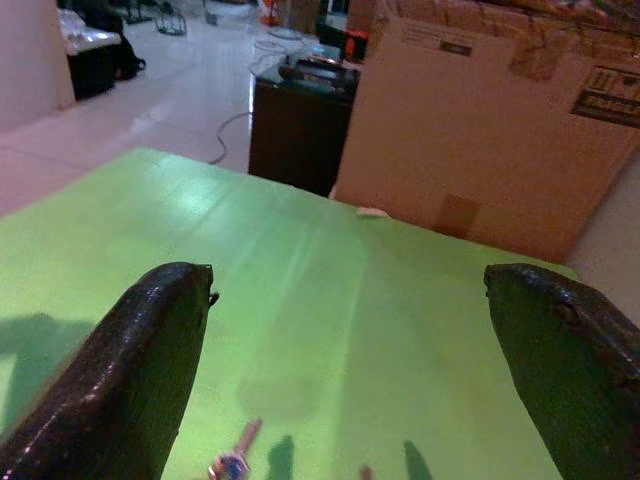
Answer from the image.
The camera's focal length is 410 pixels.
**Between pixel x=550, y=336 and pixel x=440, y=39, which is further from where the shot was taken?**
pixel x=440, y=39

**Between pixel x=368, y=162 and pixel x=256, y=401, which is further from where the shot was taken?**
pixel x=368, y=162

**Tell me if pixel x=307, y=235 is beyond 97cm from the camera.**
no

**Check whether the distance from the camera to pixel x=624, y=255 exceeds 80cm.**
no

